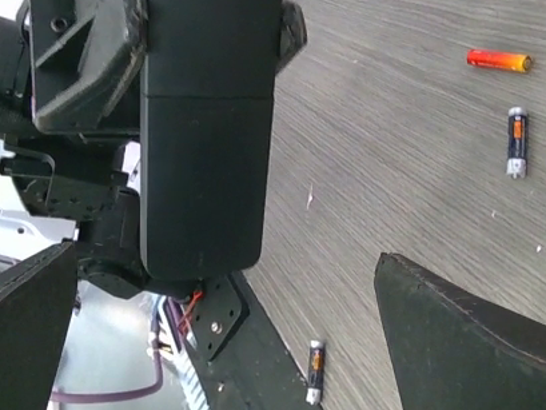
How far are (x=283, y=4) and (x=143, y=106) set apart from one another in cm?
4.8

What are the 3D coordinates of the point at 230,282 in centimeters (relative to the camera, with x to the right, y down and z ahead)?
(-4.1, 7.2, 49.0)

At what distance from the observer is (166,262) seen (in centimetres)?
15.6

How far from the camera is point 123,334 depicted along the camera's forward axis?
0.65 metres

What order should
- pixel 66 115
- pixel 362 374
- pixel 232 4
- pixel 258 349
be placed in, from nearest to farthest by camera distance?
1. pixel 232 4
2. pixel 66 115
3. pixel 362 374
4. pixel 258 349

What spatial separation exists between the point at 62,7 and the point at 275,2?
9.8 centimetres

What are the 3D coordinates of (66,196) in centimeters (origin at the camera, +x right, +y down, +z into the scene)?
(-13.2, -0.5, 32.4)

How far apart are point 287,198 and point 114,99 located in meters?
0.32

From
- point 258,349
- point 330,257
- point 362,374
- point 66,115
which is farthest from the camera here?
point 258,349

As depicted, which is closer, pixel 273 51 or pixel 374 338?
pixel 273 51

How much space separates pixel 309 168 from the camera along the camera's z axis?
464mm

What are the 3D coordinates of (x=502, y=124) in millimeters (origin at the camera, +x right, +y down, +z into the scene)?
(140, -49, 329)

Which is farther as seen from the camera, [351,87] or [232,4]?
[351,87]

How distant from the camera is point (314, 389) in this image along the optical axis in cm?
37.2

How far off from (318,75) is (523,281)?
0.28 metres

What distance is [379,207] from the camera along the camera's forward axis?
15.17 inches

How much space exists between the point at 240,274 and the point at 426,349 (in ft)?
1.27

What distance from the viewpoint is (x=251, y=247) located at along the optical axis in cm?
16.7

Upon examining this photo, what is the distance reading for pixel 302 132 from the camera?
490 mm

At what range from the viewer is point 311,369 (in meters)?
0.38

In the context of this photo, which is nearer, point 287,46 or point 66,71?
point 287,46

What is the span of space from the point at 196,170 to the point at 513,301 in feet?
0.71

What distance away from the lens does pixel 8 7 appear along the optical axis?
621 millimetres
